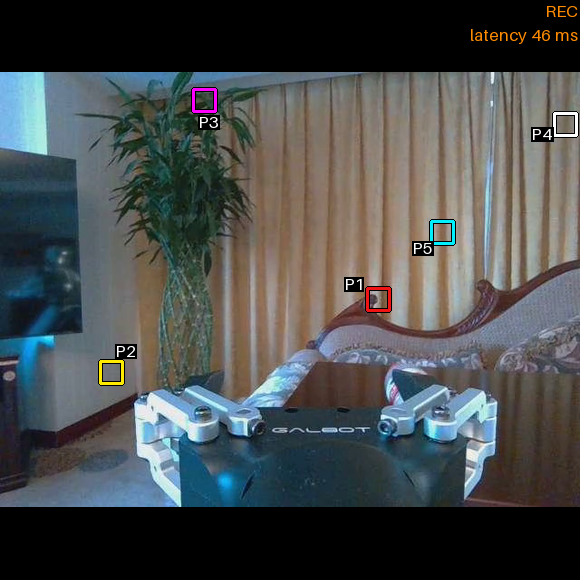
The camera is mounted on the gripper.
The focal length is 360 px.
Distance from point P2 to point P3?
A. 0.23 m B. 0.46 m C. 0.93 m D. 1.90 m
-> D.
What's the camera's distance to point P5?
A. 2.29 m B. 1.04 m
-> A.
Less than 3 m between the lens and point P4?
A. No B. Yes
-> B.
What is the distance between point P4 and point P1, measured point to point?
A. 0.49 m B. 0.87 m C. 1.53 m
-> C.
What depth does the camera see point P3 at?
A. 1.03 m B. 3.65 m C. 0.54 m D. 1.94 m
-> D.
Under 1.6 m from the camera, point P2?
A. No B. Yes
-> A.
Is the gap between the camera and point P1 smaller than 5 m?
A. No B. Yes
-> B.
